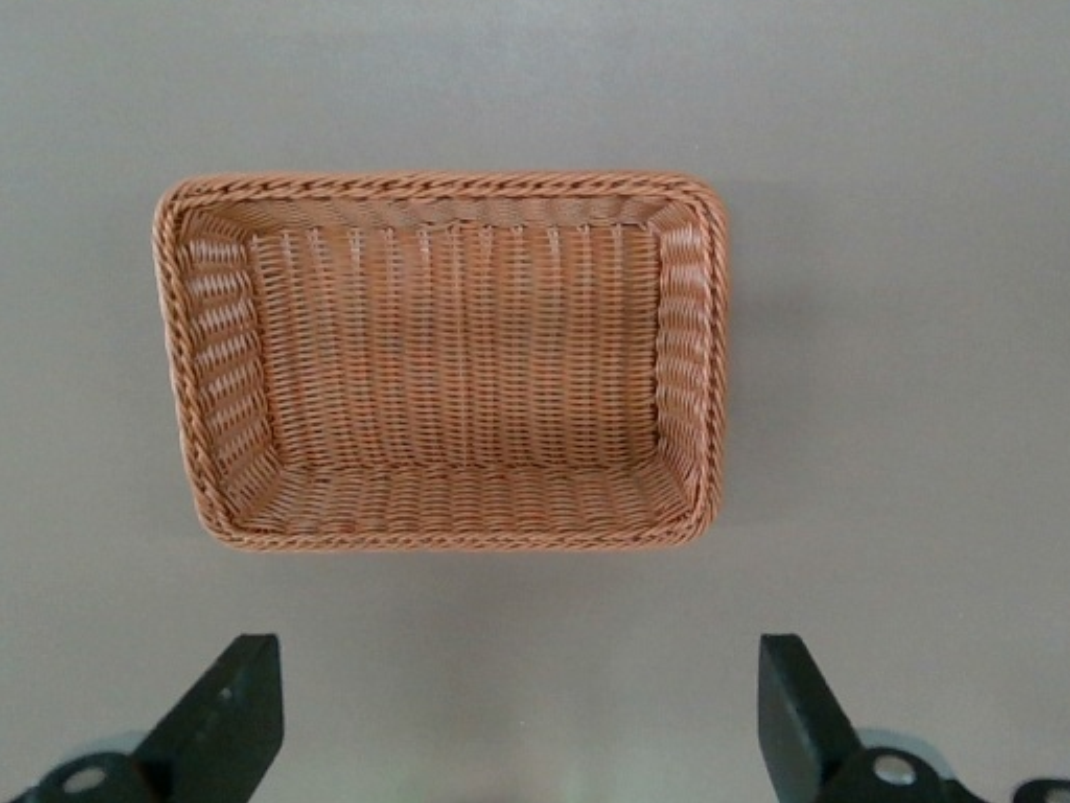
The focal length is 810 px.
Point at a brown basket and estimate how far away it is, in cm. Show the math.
Position in the image: (444, 203)
Edge pixels: (169, 364), (723, 359)
Size in the image = sqrt((723 - 169)^2 + (364 - 359)^2) = 554 px
Physical size: about 34.2 cm
Depth = focal length * physical size / size in the image = 810 * 34.2 / 554 = 50.0 cm
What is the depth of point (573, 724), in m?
0.642
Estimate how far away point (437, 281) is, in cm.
54.6
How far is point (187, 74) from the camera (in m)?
0.513
